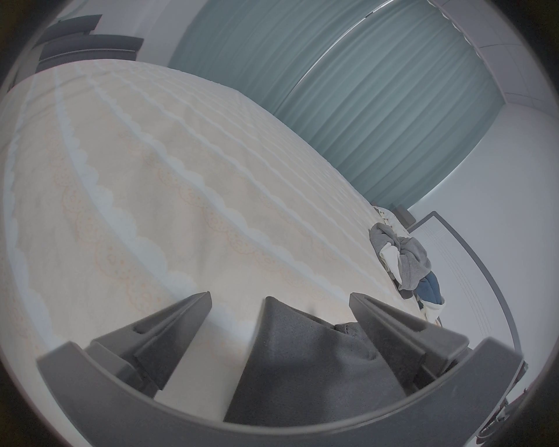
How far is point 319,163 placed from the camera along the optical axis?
703 mm

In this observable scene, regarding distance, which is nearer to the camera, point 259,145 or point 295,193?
point 295,193

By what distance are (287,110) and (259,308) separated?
156.3cm

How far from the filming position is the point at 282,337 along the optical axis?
82mm

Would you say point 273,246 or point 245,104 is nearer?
point 273,246

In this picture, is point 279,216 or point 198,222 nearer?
point 198,222

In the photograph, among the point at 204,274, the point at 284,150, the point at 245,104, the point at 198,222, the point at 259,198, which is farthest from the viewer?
the point at 245,104

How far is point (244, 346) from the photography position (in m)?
0.073

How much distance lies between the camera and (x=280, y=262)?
135mm

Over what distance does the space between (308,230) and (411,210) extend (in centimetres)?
183.3

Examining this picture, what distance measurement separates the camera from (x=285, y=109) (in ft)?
3.924

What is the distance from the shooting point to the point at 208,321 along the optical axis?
71 mm

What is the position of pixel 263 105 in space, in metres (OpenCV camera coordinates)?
(-0.150, -1.129, 1.208)

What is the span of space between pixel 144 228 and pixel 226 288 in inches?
2.60

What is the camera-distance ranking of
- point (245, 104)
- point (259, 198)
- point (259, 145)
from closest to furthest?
1. point (259, 198)
2. point (259, 145)
3. point (245, 104)

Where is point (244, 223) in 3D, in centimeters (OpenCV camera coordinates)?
(-3.1, 0.0, 13.8)

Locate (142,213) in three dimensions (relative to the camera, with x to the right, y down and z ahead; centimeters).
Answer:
(-9.2, -0.7, 8.0)

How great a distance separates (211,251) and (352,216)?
41.1 centimetres

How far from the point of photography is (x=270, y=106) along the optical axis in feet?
3.947

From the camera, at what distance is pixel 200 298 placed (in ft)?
0.233

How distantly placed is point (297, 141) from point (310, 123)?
2.449 ft

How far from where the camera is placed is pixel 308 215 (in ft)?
0.760

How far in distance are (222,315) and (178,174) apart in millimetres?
124
